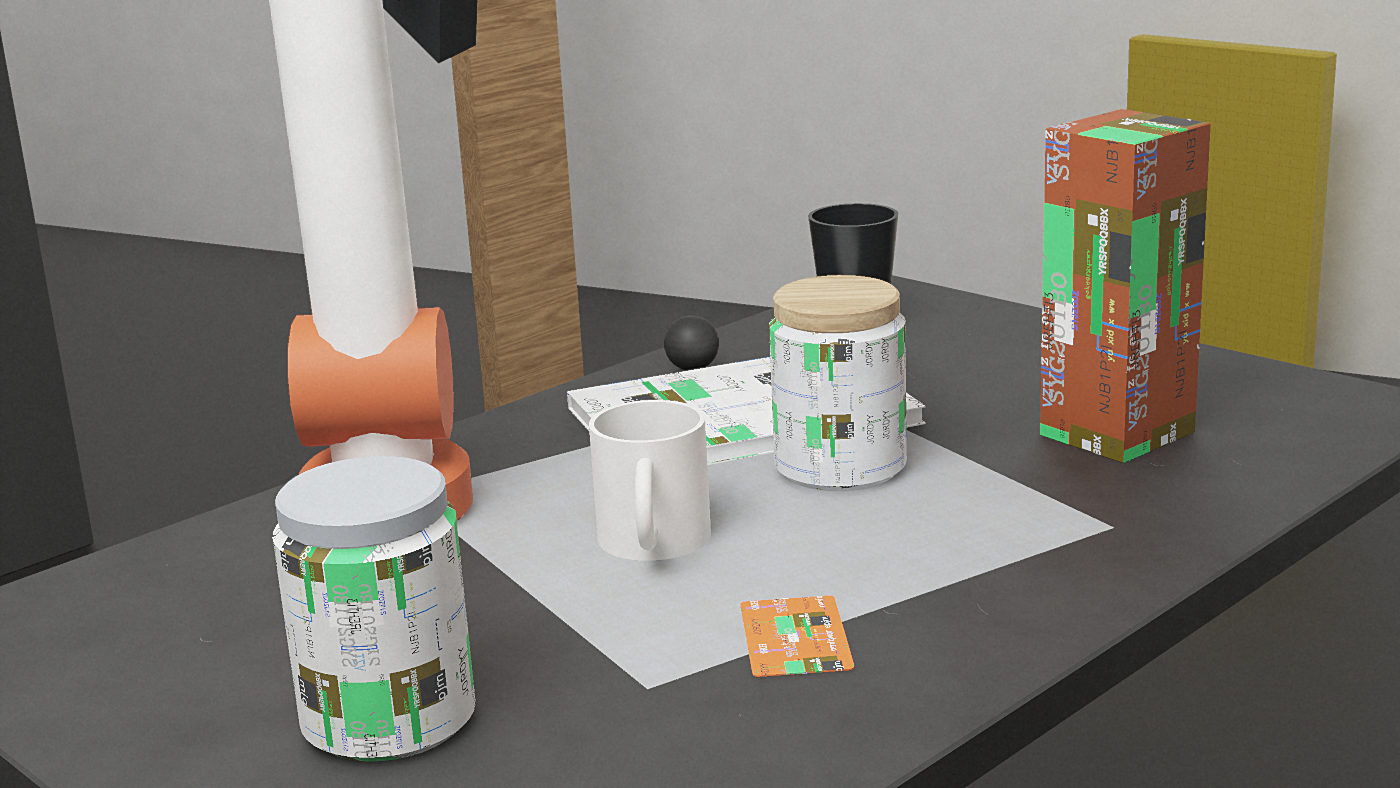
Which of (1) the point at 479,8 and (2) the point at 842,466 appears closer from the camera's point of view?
(2) the point at 842,466

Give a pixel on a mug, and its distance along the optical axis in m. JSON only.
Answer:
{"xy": [650, 479], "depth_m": 1.041}

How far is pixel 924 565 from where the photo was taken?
41.76 inches

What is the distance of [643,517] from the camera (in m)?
1.035

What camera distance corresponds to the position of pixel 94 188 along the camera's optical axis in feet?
15.815

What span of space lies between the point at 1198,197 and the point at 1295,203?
6.361ft

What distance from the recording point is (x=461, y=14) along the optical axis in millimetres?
1509

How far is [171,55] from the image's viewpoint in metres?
4.532

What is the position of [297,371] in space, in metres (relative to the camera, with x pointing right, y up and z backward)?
(-0.245, 0.014, -1.098)

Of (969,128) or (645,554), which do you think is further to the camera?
(969,128)

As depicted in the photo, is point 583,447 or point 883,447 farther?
point 583,447

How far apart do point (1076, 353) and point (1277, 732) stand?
121.5 cm

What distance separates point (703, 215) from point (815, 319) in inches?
111.81

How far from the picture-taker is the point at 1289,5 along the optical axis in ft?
10.571

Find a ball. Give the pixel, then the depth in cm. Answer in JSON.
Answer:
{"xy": [691, 343], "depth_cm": 137.5}

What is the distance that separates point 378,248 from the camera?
1.080 metres

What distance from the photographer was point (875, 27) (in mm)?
3611

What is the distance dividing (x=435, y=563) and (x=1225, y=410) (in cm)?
64.5

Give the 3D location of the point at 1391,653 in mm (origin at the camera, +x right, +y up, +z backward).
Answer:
(920, -345, -2396)
